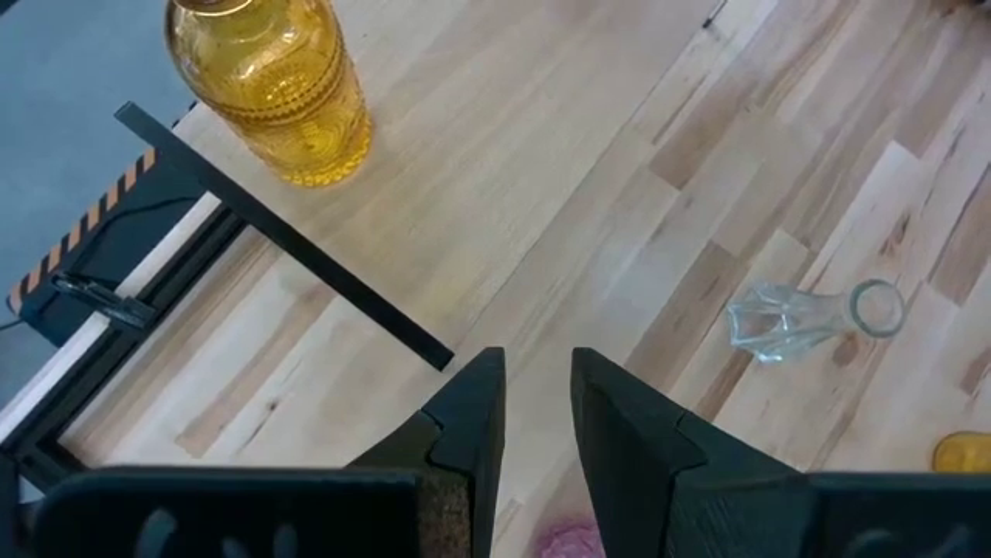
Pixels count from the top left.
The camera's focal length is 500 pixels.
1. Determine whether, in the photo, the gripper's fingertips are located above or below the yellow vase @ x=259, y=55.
Below
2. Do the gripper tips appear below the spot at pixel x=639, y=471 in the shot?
No
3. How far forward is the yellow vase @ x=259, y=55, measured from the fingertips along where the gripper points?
Around 4.0 inches
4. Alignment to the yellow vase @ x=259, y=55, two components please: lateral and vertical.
Left: 3.9 inches, up: 2.8 inches
